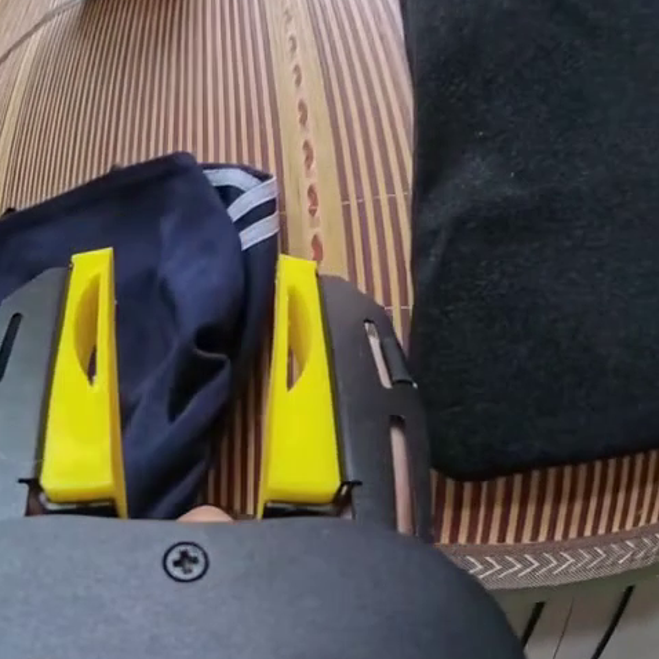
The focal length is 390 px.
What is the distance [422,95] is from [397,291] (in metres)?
0.125

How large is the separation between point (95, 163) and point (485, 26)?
39.1 centimetres

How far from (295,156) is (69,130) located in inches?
12.32

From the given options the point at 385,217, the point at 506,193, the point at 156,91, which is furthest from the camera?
the point at 156,91

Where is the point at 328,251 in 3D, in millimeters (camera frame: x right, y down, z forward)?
(1, -56, 278)

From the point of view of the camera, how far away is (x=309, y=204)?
0.283 m

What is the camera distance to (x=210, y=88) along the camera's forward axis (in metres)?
0.309

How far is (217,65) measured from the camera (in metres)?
0.310

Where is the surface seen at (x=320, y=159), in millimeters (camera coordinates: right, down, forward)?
(-2, -129, 281)

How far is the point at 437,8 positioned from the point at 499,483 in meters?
0.304

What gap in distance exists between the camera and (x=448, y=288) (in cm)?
20.7

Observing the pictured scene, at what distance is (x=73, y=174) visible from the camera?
1.125 feet

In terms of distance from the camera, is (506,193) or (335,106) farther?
(335,106)

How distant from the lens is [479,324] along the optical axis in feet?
0.673

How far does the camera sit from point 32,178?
36.2 cm

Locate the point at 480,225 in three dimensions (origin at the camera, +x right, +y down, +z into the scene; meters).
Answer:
(0.086, -0.053, 0.208)

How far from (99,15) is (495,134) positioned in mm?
558

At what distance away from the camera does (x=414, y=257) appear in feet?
0.720

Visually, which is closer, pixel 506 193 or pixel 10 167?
pixel 506 193

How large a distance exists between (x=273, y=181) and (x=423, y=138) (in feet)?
0.384

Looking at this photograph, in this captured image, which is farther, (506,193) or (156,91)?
(156,91)

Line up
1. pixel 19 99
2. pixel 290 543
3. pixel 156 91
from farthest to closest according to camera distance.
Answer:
1. pixel 19 99
2. pixel 156 91
3. pixel 290 543

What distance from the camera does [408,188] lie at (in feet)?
0.859
